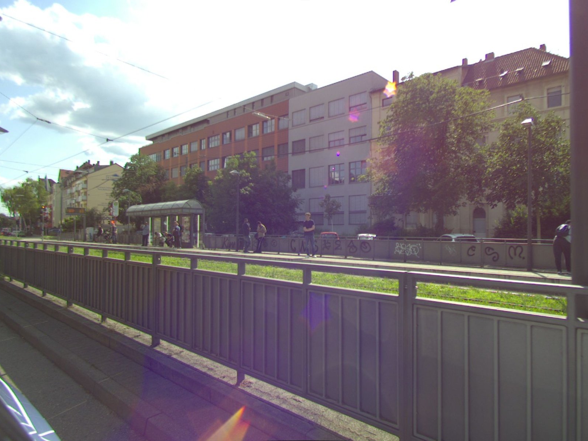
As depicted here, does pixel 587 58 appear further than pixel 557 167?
No

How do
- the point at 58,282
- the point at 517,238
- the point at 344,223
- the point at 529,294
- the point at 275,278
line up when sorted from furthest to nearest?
1. the point at 344,223
2. the point at 517,238
3. the point at 275,278
4. the point at 529,294
5. the point at 58,282

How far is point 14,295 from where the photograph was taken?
7482mm

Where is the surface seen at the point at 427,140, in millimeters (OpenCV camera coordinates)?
(8570, -4990, 23101)

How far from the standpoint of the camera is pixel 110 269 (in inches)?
583

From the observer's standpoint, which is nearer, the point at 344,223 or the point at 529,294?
the point at 529,294

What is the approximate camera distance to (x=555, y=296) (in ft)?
28.3

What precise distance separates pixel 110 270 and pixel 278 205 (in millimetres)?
26515

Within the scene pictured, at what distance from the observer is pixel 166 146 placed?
3148 inches

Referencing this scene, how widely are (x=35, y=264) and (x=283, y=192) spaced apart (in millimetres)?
36240

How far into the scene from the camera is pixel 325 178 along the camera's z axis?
49.4 meters

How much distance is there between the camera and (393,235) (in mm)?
27953

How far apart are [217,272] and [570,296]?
1067 centimetres

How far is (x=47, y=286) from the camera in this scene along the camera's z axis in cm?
660

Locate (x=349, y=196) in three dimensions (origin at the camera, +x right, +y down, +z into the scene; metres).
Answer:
(7.09, -3.06, 46.65)

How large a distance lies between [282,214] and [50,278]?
38718 millimetres

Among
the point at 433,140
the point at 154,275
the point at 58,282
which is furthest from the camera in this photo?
the point at 433,140

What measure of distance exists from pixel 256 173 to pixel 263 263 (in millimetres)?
26446

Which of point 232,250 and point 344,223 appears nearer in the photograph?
point 232,250

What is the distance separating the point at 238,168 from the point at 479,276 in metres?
35.9

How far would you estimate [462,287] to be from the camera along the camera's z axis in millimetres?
10033

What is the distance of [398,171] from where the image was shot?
25.2m

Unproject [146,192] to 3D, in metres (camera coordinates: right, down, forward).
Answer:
(-20.94, -3.91, 52.80)
